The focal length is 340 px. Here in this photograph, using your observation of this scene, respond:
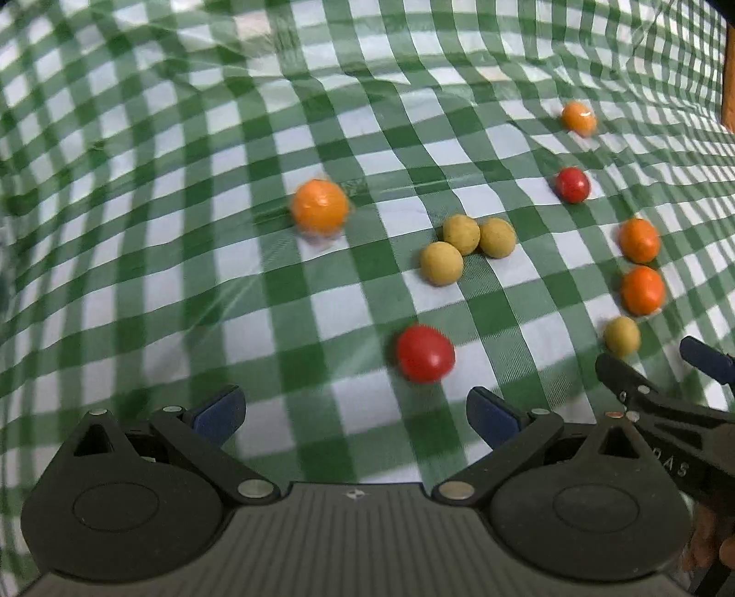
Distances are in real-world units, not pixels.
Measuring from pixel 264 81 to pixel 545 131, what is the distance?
0.28m

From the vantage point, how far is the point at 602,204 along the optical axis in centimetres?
23.1

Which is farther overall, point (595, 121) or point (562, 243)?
point (595, 121)

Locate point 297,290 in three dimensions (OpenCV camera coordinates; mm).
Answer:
(-37, -9, 210)

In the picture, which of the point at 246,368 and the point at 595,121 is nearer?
the point at 246,368

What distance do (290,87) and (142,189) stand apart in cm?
16.8

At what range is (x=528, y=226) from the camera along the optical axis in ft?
0.73

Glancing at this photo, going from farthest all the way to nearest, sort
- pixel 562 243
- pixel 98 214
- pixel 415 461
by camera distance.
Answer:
pixel 98 214, pixel 562 243, pixel 415 461

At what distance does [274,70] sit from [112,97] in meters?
0.18

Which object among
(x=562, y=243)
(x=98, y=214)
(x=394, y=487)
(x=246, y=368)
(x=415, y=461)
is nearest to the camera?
(x=394, y=487)

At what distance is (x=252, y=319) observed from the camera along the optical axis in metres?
0.20

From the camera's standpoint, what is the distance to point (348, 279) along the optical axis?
0.21 meters

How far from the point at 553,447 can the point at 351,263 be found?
0.538ft

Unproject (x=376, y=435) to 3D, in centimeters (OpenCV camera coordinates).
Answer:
(1.0, 6.9, 17.1)

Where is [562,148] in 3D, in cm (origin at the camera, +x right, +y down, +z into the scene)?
(19.6, -15.0, 25.8)

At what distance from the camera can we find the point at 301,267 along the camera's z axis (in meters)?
0.22

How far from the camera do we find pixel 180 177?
0.26 meters

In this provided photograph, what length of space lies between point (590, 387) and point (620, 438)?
0.13 m

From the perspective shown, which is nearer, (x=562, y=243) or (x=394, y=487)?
(x=394, y=487)

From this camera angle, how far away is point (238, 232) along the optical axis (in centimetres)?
23.0

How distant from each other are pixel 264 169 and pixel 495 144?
0.648 ft

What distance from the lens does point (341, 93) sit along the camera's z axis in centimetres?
26.6

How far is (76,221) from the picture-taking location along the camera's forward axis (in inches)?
9.93
